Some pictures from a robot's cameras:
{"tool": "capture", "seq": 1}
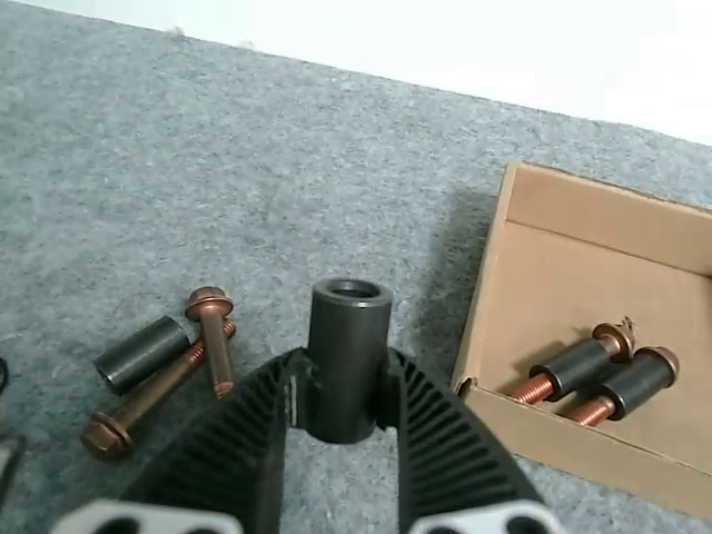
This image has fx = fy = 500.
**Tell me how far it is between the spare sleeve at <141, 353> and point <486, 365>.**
Somewhere around 14.9 centimetres.

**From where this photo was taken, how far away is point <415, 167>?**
Around 33.9 centimetres.

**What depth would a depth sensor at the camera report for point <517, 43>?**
It's roughly 39.1 centimetres from the lens.

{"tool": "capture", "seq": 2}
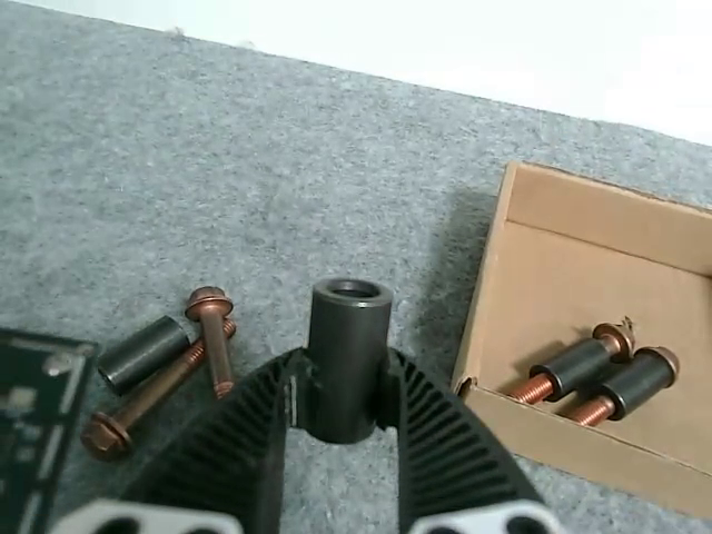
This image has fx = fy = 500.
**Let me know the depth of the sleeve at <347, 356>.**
About 12.2 centimetres from the camera.

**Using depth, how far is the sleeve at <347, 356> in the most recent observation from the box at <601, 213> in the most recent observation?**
About 22.1 centimetres apart.

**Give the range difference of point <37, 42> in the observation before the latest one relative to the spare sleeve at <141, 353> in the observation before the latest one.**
About 19.3 centimetres further away.

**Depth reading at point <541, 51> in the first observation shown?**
Somewhere near 39.2 centimetres.

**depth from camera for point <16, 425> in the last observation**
Roughly 19.0 centimetres.

